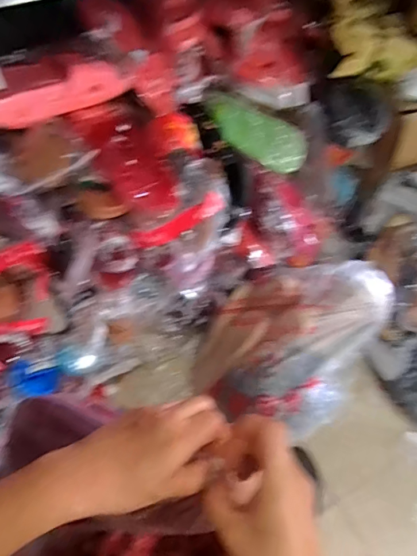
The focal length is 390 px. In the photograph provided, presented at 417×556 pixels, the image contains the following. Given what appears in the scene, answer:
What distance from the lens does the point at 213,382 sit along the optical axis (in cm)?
84.1

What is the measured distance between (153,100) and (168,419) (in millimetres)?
738

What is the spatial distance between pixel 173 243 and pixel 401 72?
679 millimetres

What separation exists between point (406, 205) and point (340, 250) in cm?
18.7

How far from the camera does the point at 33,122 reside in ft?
2.018

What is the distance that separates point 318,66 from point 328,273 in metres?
0.520

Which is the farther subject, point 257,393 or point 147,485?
point 257,393

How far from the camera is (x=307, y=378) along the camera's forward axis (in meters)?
0.792

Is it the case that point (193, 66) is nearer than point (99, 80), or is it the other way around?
point (99, 80)

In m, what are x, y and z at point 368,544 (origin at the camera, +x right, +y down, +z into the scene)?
(0.329, 0.548, 0.799)

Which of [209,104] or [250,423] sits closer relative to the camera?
[250,423]

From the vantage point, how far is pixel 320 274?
84.3cm

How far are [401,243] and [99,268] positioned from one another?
0.694m

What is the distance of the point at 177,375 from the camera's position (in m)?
0.937

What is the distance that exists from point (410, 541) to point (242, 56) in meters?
1.074

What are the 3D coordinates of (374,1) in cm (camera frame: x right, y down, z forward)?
(42.7, -71.3, 100.2)

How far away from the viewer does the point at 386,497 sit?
823 mm

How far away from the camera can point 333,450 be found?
877 millimetres

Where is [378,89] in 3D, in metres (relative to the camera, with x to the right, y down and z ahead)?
(0.393, -0.435, 0.895)

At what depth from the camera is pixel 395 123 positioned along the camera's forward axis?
91.8 cm

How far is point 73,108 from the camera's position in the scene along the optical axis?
0.643 meters

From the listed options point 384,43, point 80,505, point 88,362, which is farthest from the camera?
point 384,43

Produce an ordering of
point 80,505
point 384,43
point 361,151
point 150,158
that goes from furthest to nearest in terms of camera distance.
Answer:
point 361,151
point 384,43
point 150,158
point 80,505
